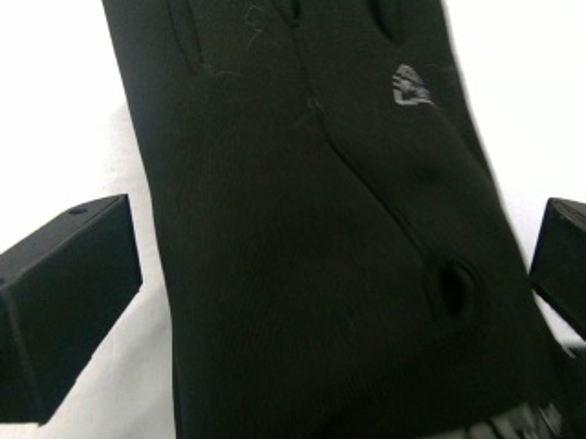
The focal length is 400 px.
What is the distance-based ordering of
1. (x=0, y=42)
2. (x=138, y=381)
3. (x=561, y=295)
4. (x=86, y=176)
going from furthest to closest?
(x=0, y=42) > (x=86, y=176) > (x=138, y=381) > (x=561, y=295)

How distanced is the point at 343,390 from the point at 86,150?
11.8cm

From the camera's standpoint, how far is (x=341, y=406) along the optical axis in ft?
0.224

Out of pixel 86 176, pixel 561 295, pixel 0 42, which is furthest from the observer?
pixel 0 42

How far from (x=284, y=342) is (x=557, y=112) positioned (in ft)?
0.442

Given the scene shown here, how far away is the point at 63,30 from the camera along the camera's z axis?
0.510 ft

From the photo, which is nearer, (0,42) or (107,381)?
(107,381)

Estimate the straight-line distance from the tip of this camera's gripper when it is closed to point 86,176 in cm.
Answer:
8.4

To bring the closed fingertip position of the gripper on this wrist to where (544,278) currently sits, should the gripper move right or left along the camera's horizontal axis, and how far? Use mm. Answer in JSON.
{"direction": "right", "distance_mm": 29}

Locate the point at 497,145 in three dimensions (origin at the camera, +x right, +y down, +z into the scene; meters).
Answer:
(0.067, -0.024, 0.127)

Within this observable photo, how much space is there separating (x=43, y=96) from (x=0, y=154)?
0.083 ft

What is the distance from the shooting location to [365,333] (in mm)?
73

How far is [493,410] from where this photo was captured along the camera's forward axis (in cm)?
6.8

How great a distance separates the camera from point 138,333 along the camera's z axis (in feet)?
0.308

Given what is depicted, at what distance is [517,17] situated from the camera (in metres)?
0.155

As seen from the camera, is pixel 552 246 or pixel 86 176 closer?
pixel 552 246

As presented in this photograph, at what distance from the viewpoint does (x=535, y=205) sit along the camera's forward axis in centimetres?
11.8

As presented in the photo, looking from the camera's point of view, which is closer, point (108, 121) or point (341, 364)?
point (341, 364)

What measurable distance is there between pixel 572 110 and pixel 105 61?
174 millimetres

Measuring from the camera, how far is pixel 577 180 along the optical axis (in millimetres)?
122

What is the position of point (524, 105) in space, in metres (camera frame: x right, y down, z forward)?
(0.085, -0.042, 0.142)

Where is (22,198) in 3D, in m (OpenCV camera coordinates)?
(-0.087, -0.007, 0.132)

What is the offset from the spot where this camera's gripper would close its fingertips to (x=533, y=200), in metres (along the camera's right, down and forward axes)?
(0.061, -0.008, 0.010)

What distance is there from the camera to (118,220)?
0.219ft

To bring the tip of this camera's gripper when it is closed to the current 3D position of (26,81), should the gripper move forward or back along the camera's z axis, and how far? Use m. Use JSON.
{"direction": "forward", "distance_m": 0.037}

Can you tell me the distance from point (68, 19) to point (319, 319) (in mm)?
157
